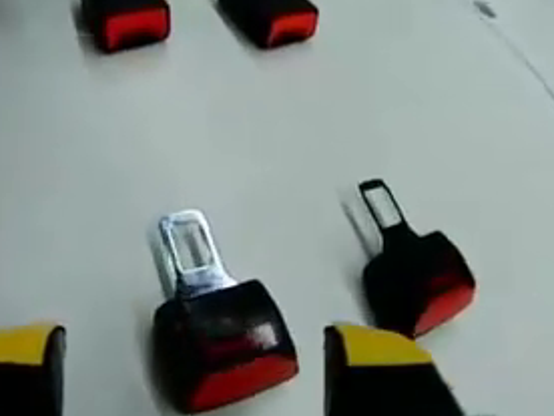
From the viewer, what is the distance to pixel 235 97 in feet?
0.834

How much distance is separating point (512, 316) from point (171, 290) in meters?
0.205

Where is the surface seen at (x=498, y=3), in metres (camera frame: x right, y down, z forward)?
(0.344, -0.272, 0.512)

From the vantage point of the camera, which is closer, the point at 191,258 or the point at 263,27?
the point at 191,258

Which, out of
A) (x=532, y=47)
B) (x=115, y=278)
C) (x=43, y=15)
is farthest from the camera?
(x=532, y=47)

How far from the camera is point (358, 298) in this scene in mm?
209

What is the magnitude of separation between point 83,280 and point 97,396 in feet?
0.173

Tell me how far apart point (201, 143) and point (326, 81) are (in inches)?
4.34

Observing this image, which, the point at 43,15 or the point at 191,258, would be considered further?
the point at 43,15

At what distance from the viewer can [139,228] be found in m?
0.192

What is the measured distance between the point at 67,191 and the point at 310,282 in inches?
4.98

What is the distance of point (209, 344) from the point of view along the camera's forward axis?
0.149m

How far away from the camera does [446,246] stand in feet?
0.670

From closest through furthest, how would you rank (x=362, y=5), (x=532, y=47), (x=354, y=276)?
(x=354, y=276)
(x=362, y=5)
(x=532, y=47)

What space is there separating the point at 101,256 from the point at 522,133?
13.86 inches

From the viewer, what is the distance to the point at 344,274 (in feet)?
0.700

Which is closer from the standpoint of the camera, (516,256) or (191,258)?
(191,258)

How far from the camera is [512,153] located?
31.4 cm

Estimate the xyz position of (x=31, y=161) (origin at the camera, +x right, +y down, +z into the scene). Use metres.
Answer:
(-0.125, -0.021, 0.190)

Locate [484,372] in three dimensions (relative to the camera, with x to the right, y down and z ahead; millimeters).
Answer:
(121, 94, 208)

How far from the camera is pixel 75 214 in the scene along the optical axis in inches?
7.30

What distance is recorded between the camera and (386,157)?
265 millimetres

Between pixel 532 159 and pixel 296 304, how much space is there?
25.9 cm
